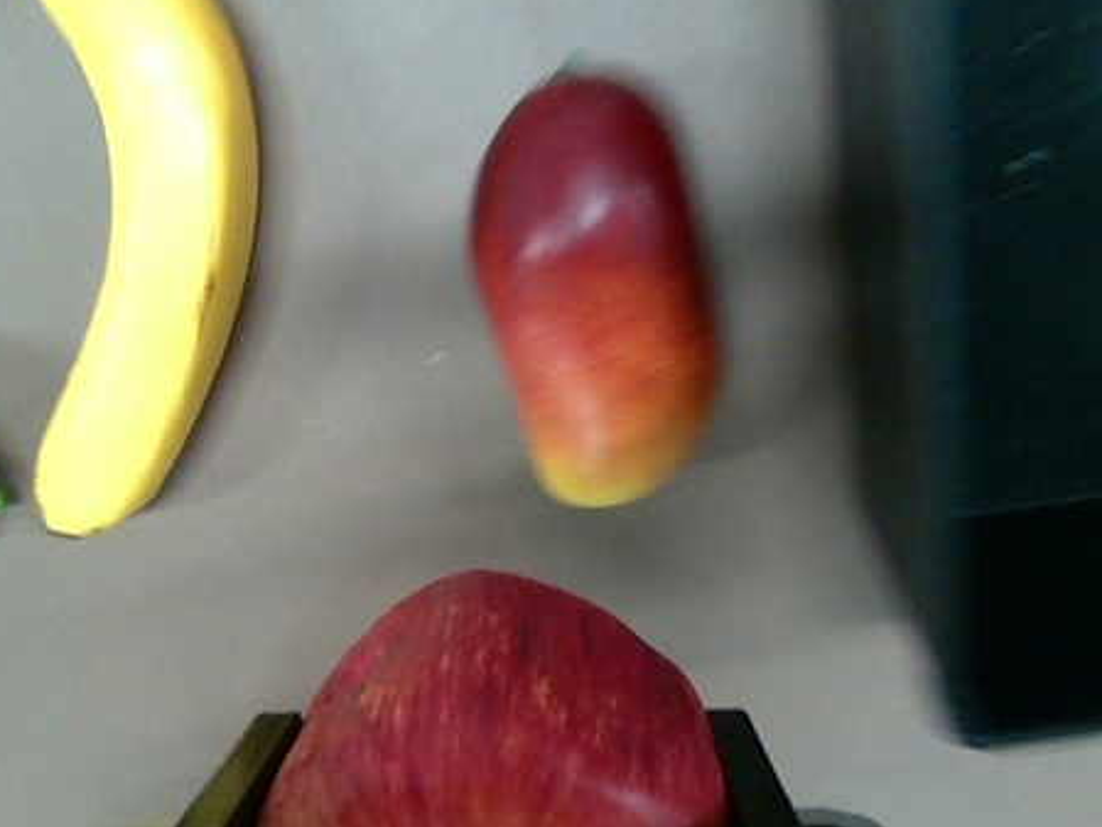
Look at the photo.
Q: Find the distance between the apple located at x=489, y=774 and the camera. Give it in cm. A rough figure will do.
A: I'd estimate 12 centimeters.
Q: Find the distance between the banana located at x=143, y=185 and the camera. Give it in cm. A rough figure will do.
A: I'd estimate 25 centimeters.
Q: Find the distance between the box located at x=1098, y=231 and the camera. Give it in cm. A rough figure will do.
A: I'd estimate 29 centimeters.
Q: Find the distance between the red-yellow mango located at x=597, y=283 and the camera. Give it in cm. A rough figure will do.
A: I'd estimate 24 centimeters.
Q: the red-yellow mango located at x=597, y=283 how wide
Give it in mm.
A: That'd be about 59 millimeters.
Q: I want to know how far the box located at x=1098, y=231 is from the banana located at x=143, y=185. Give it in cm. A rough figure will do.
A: Around 28 centimeters.
